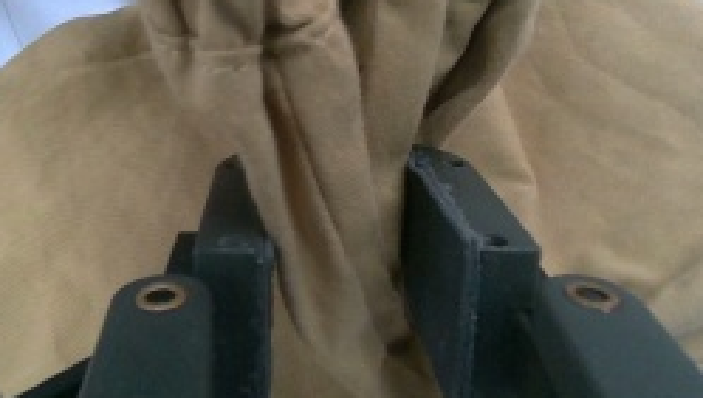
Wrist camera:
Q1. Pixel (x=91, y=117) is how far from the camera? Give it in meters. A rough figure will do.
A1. Roughly 0.17 m

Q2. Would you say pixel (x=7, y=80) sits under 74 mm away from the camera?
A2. No

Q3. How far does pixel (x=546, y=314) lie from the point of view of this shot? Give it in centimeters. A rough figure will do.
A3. Roughly 7 cm

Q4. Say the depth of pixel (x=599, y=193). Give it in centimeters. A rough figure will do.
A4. Roughly 14 cm

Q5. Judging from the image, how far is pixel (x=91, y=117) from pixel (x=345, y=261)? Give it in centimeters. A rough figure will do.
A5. Roughly 12 cm

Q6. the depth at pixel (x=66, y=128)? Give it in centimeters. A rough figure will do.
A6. Roughly 17 cm

